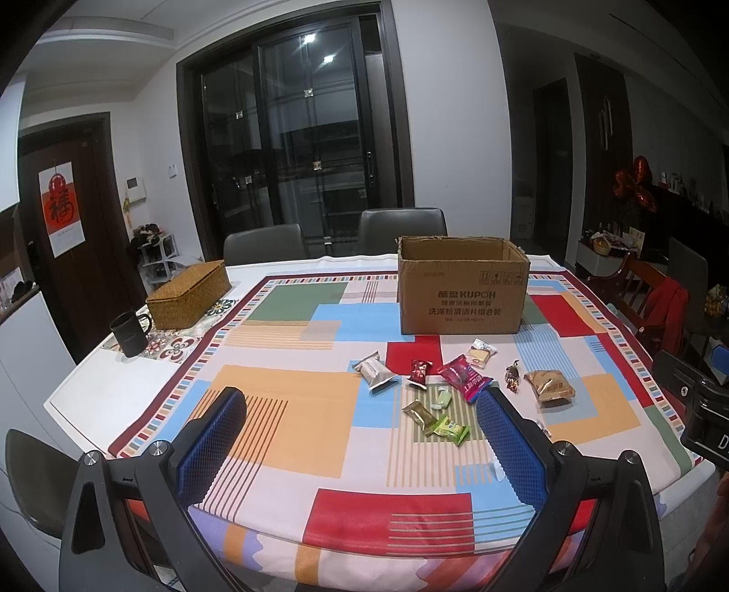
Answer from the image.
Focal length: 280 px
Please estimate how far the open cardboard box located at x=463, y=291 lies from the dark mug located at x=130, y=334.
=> About 75.2cm apart.
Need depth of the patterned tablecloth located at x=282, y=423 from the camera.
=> The patterned tablecloth located at x=282, y=423 sits about 36.5cm away.
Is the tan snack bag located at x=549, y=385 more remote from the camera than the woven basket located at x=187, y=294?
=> no
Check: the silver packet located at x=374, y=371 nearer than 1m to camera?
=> yes
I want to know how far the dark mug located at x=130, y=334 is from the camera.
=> 51.8cm, roughly.
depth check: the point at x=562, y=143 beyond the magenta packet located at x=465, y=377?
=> yes
